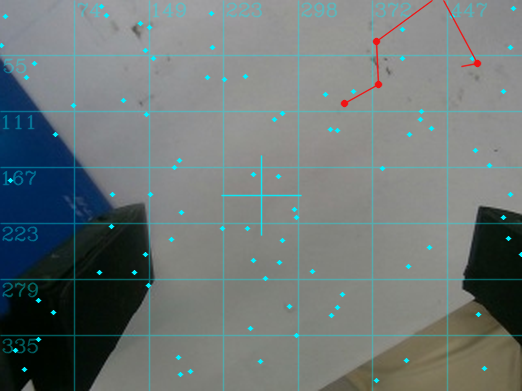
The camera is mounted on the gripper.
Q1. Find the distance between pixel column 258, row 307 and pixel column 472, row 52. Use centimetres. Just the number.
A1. 20.8

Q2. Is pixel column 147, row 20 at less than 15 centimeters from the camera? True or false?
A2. False

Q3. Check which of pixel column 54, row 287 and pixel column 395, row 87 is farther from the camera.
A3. pixel column 395, row 87

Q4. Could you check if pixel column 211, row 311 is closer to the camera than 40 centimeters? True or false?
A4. True

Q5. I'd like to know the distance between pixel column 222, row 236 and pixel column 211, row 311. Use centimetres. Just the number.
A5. 5.3

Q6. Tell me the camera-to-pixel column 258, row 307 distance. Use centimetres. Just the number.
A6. 23.9

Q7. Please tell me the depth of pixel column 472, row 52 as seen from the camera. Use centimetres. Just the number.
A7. 20.7

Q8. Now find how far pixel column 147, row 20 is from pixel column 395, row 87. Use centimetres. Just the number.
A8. 15.7

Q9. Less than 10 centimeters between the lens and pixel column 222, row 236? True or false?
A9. False

